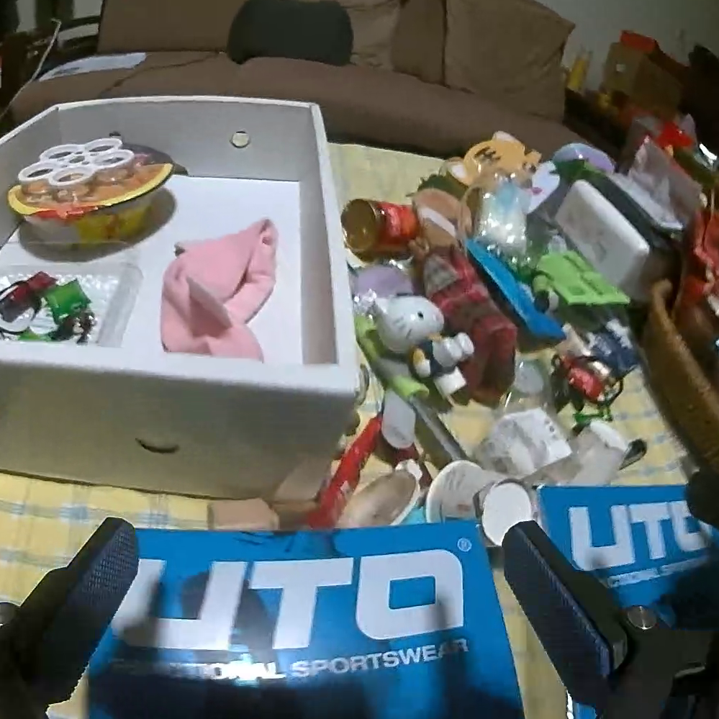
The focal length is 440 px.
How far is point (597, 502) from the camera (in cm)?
20.3
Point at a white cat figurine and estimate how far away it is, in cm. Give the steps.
Pixel: (420, 340)
Edge pixels: (408, 357), (443, 317)
Size in pixels = sqrt((443 - 408)**2 + (357 - 317)**2) = 53 px
Actual size ~ 3.5 cm
Depth = focal length * actual size / size in pixels = 440 * 3.5 / 53 = 29.1 cm
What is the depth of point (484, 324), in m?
0.271
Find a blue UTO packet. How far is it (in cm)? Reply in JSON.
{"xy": [301, 642], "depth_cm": 14.3}
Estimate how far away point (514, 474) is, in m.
0.241
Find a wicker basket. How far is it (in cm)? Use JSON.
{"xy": [691, 375], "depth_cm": 28.5}
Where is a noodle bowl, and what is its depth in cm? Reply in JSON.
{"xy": [93, 201], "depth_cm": 31.1}
